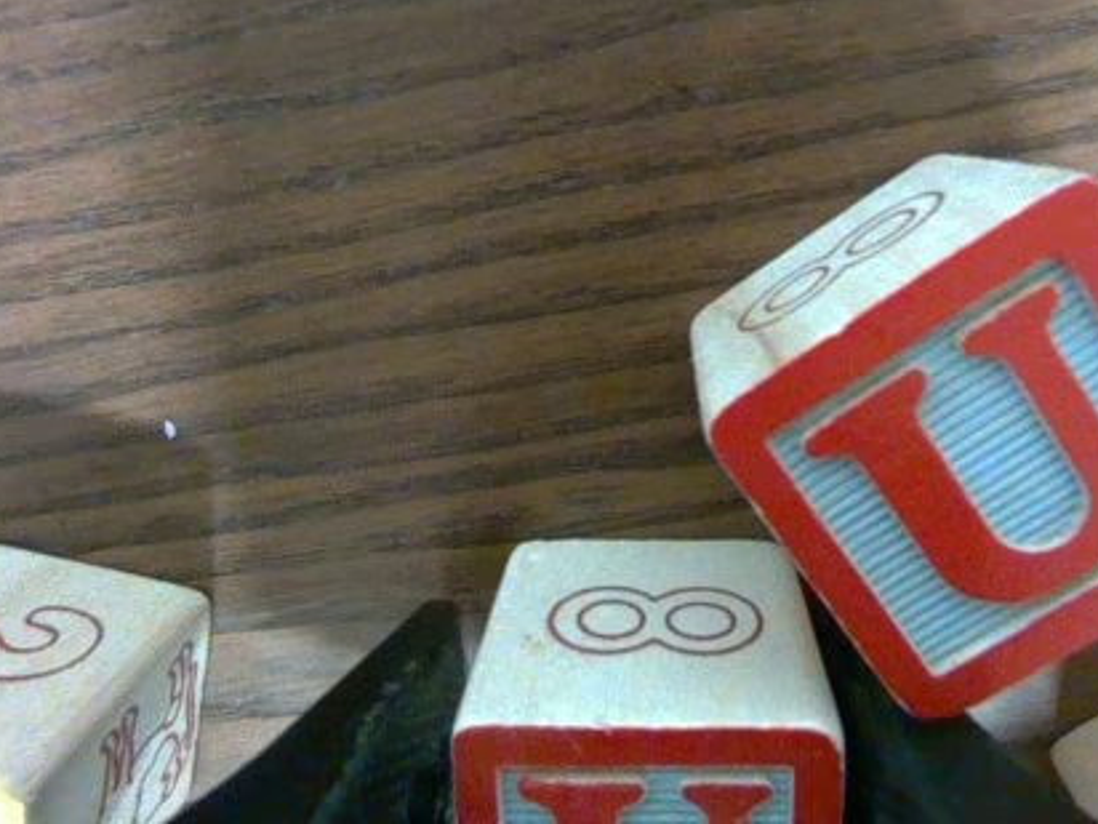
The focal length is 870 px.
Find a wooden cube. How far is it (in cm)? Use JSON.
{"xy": [651, 708], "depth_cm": 6.7}
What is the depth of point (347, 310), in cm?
8.9
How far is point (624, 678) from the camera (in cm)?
7.1
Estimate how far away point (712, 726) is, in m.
0.066
